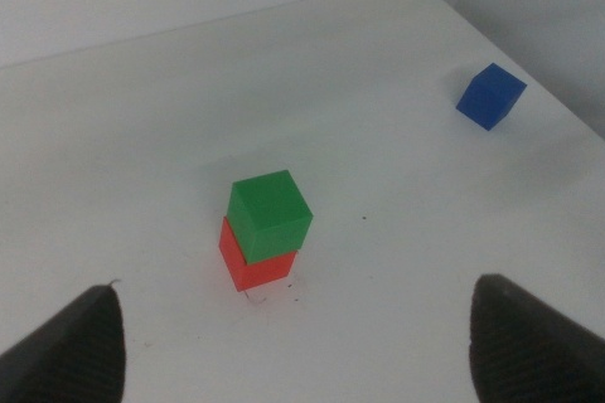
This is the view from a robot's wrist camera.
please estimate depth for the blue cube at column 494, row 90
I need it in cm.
66.8 centimeters or so.
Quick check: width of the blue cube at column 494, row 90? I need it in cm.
Probably around 5.5 centimeters.
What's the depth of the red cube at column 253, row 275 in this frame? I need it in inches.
It's 19.6 inches away.
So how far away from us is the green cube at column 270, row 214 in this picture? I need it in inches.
Approximately 17.6 inches.
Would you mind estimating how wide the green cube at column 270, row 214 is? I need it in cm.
6.8 centimeters or so.
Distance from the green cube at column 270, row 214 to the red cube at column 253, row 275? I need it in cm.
Best guess: 7.7 centimeters.
